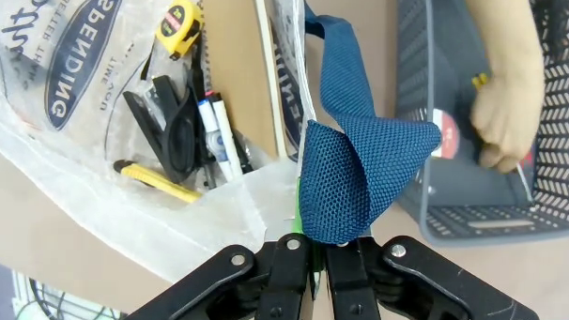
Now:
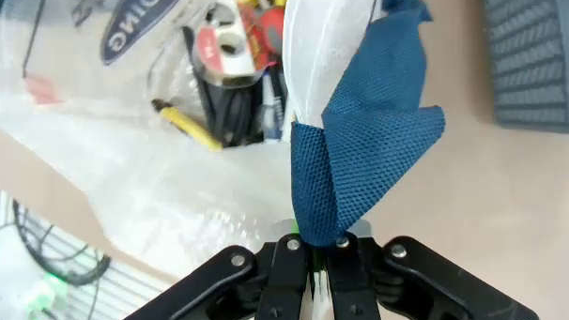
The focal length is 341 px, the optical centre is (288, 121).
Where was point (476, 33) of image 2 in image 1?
[394, 10]
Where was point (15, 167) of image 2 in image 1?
[10, 244]
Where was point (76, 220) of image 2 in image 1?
[70, 279]
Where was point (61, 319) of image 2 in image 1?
out of view
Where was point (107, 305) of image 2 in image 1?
out of view
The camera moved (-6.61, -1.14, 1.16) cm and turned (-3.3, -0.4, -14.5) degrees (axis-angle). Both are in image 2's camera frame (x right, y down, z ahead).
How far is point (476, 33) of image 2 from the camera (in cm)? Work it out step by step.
Match in image 1: (394, 10)
Lens distortion: too large to triangulate
Depth ≈ 36.3 cm
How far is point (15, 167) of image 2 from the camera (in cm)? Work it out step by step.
Match in image 1: (10, 244)
Lens distortion: too large to triangulate
Depth ≈ 36.2 cm
